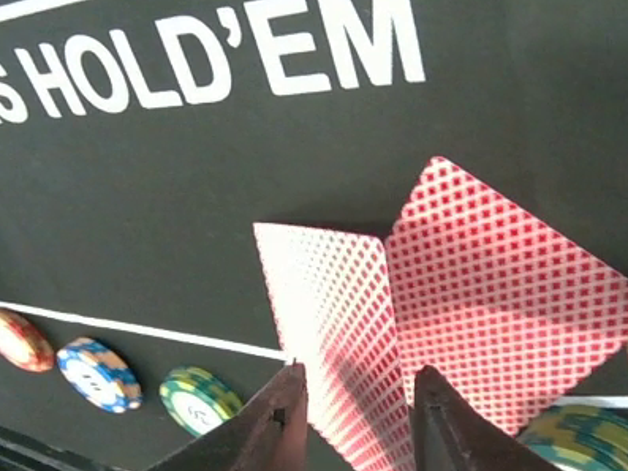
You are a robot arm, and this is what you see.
nearer to lens (the spot at (247, 386) / the spot at (130, 425)): spot at (247, 386)
farthest of the spot at (527, 48) and the spot at (135, 318): spot at (135, 318)
the spot at (255, 119) camera range (millimeters): 168
the spot at (266, 468) depth estimate (millimeters): 91
the spot at (242, 52) distance from lens (millimeters): 159
